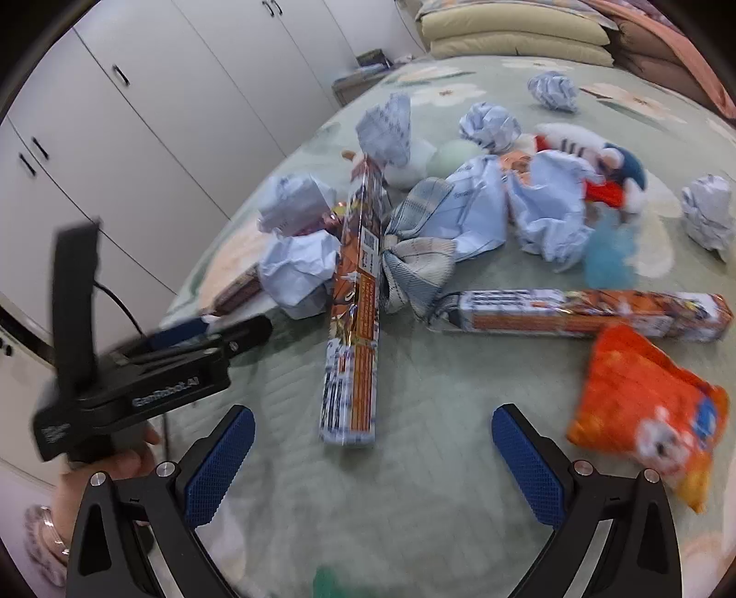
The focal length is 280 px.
Prompt: What distance separates the orange box at 354,318 from the camera?
Response: 120 millimetres

Prompt: Range to the surface at 463,359?
Response: 124 millimetres

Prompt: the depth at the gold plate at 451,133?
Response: There isn't a gold plate in this view.

